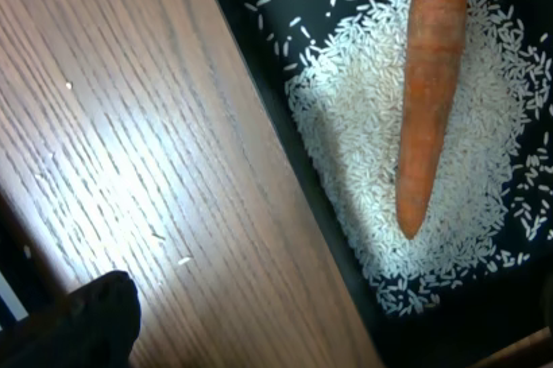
Query: If this image were projected onto a see-through screen, is the carrot on the right or left for viewers behind the screen?
Result: Left.
Query: To fix the centring error on the carrot, should the camera be rotated right or left?
Result: Right.
Query: If the photo were rotated 360 degrees, which side would the shallow black tray seen at [430, 344] end up on, left or right?
Result: Right.
